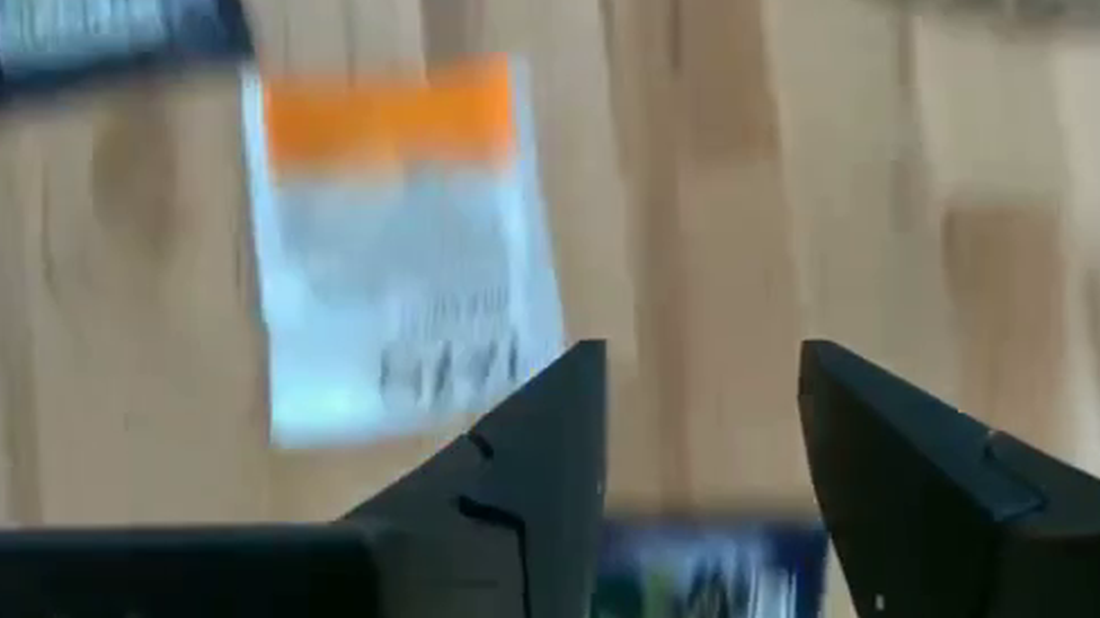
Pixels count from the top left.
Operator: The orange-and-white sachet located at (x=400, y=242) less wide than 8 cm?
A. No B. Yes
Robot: B
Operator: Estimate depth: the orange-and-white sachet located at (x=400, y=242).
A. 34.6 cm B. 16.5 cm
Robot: B
